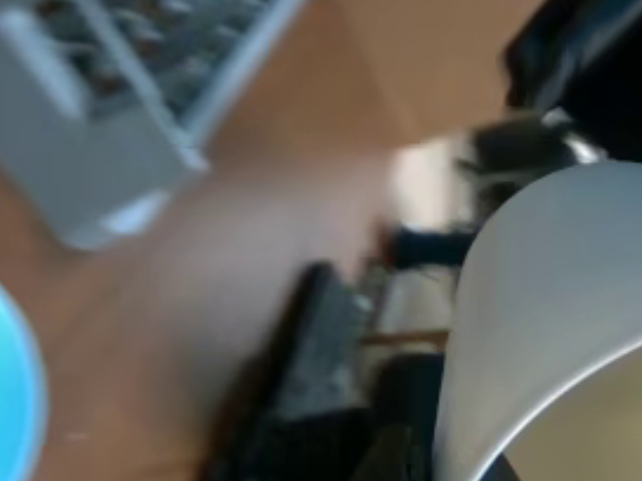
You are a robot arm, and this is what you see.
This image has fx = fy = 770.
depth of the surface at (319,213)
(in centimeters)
Approximately 73.3 cm

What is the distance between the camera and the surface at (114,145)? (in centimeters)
Approximately 40.3 cm

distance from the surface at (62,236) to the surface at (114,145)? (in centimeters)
Approximately 7.6 cm

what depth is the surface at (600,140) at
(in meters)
Approximately 0.187 m

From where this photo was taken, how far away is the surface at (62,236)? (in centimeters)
Approximately 45.0 cm

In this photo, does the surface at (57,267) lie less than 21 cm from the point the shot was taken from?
No

